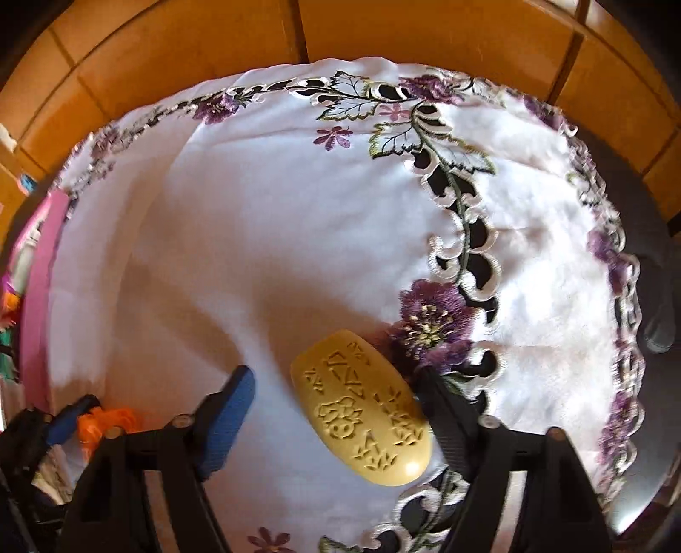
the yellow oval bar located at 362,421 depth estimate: 89 millimeters.
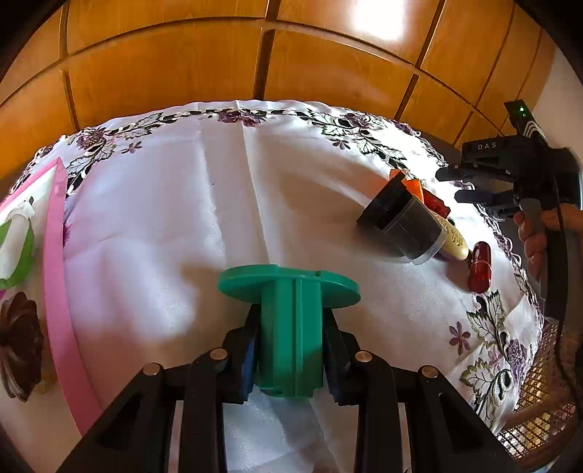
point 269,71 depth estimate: 316 millimeters.
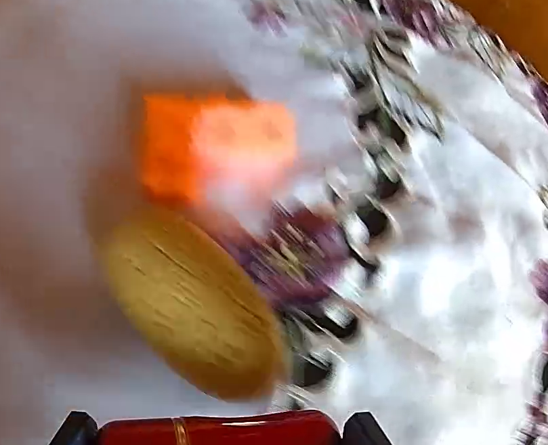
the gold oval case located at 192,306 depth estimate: 131 millimeters.
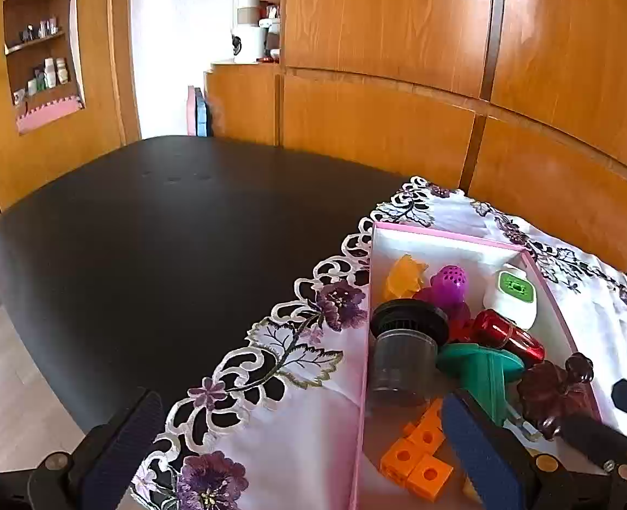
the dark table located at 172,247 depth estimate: 359 millimeters.
